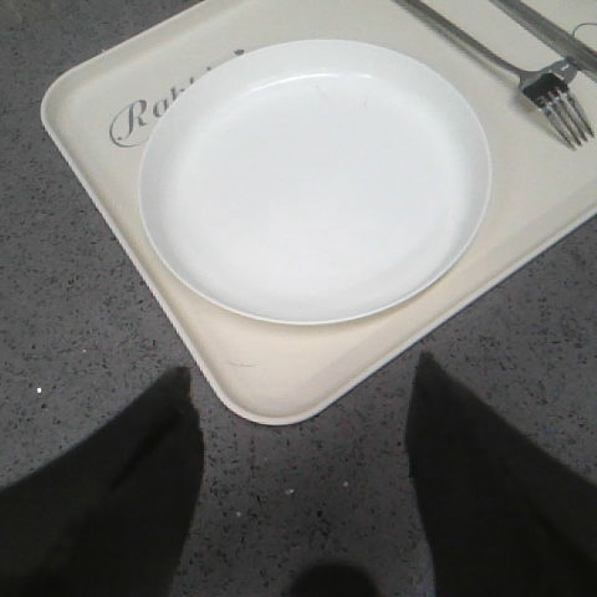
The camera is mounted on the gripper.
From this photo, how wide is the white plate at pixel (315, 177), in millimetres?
around 184 millimetres
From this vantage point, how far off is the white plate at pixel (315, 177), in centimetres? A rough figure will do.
around 34 centimetres
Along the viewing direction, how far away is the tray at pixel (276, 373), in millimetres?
around 288 millimetres
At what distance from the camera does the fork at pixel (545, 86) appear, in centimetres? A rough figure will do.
around 34 centimetres
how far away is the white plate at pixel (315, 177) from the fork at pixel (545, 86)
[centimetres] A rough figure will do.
around 14 centimetres
